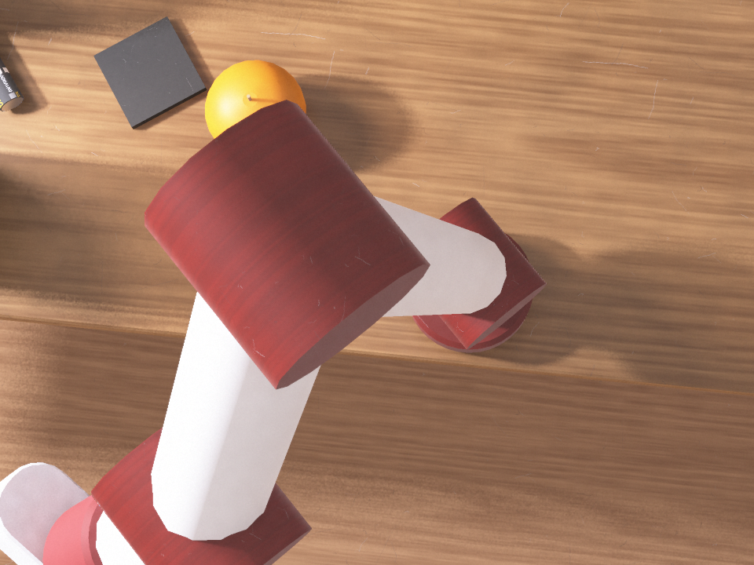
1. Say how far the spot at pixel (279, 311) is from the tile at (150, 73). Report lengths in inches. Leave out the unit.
29.1
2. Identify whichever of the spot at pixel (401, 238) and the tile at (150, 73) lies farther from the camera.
tile at (150, 73)
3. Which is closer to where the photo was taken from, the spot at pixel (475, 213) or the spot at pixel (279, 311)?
spot at pixel (279, 311)
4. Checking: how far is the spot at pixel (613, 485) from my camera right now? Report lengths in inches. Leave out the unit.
79.9
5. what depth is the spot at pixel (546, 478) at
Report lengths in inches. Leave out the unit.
80.1
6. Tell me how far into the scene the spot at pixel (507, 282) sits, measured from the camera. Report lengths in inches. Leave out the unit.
43.9
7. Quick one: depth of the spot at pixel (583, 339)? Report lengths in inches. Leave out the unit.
48.9
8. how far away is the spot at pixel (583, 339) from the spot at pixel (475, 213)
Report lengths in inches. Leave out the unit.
6.6
